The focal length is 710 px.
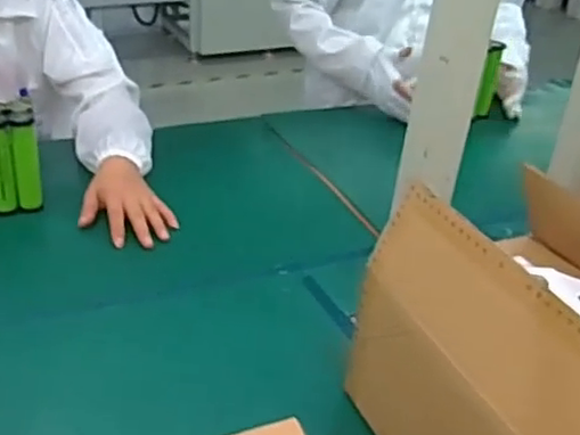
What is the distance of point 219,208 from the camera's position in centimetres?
101.7

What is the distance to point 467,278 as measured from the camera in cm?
55.1

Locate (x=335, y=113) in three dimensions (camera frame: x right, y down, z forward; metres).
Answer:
(0.088, -0.207, 1.422)

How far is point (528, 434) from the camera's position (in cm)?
49.4

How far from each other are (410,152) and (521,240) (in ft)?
0.487

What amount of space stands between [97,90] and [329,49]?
43.9cm

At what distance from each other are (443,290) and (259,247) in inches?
16.12

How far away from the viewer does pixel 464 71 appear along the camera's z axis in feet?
2.104

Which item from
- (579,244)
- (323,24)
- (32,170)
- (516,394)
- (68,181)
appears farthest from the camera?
(323,24)

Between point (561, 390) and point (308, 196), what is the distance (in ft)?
2.017

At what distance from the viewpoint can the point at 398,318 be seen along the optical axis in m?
0.617

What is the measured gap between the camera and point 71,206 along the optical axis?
3.257 feet

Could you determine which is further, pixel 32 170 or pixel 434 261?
pixel 32 170

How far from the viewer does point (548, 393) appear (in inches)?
18.88

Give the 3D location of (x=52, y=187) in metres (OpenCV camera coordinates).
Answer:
(-0.352, -0.045, 1.026)

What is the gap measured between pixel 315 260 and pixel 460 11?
396 mm

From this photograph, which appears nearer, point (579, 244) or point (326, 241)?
point (579, 244)

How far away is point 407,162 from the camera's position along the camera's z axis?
690mm

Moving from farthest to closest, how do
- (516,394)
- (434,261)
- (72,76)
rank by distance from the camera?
(72,76) > (434,261) > (516,394)

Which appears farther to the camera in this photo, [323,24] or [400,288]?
[323,24]

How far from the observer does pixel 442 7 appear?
0.624 metres

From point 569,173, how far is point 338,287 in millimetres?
289

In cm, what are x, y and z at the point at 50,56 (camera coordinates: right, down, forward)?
(-41.3, -27.9, 119.2)
